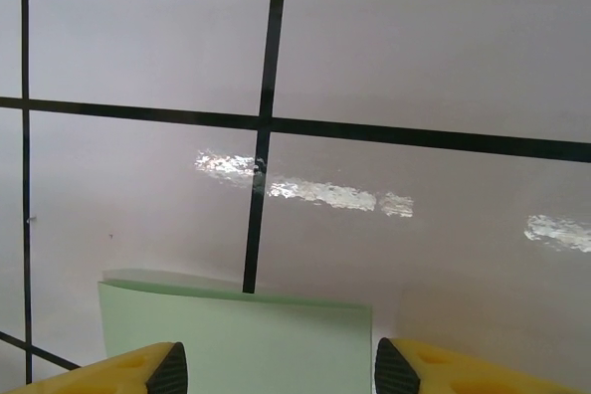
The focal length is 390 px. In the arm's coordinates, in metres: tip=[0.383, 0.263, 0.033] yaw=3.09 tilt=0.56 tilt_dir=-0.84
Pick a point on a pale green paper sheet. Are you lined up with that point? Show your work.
Pale green paper sheet: at (280, 366)
Spot straight below the gripper: (308, 332)
Error right in the image ≈ -0.009 m
Error up in the image ≈ -0.012 m
Image right, in the arm's axes = (cos(yaw), sin(yaw)) = (cos(3.09), sin(3.09)) = (-0.999, 0.052)
Image up, in the arm's axes = (-sin(yaw), cos(yaw)) = (-0.052, -0.999)
Move = error right × image right + error up × image up = -0.009 × (-0.999, 0.052) + (-0.012) × (-0.052, -0.999) = (0.010, 0.012) m
Goal = tip + move = (0.383, 0.263) + (0.010, 0.012) = (0.393, 0.275) m
Distance to move = √(0.010² + 0.012²) = 0.016 m
Lined up (within 0.02 m)? 0.016 < 0.02, so yes
